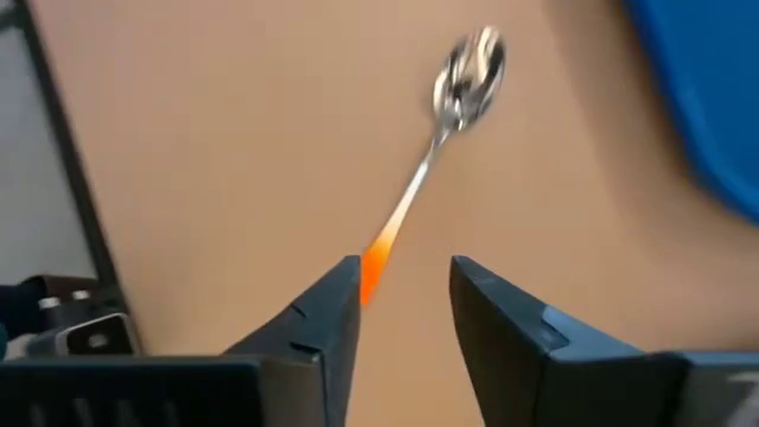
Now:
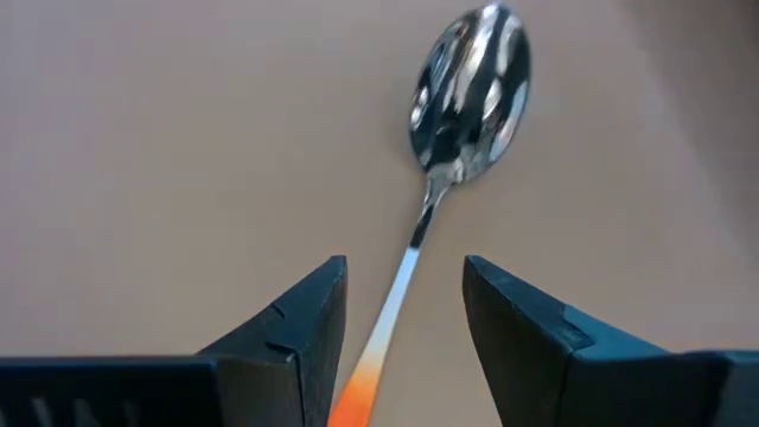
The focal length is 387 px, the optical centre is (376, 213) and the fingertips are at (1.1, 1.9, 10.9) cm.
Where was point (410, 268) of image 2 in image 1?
[420, 177]
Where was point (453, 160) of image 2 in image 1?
[456, 113]
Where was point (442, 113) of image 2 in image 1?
[454, 82]
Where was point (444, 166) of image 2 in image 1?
[449, 117]
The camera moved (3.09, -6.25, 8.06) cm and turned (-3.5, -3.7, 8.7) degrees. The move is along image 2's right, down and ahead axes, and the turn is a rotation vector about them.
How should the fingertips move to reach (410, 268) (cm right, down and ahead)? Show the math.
In image 1: (420, 177)
Lens distortion: small
Corrected for the turn = (420, 177) rotated by (3.5, 3.7, -8.7) degrees = (438, 144)
Shift in y = 144 - 268 = -124 px
Pixels from centre = 144 - 213 = -69 px
Depth = (focal length * move down - pixels from centre * move ahead) / shift = (387 * (-6.25) - (-69) * 8.06) / (-124) = (-2418.75 - (-556.14)) / (-124) = -1862.61 / (-124) = 15.0 cm
Right of the camera = (x - centre x) * depth / focal length = (410 - 376) * 15.0 / 387 = 1.3 cm
Down from the camera = (y - centre y) * depth / focal length = (268 - 213) * 15.0 / 387 = 2.1 cm
From the fingertips = (right, down, depth) - fingertips = (1.3, 2.1, 15.0) - (1.1, 1.9, 10.9) = (0.2, 0.2, 4.1) cm
Between the fingers? no
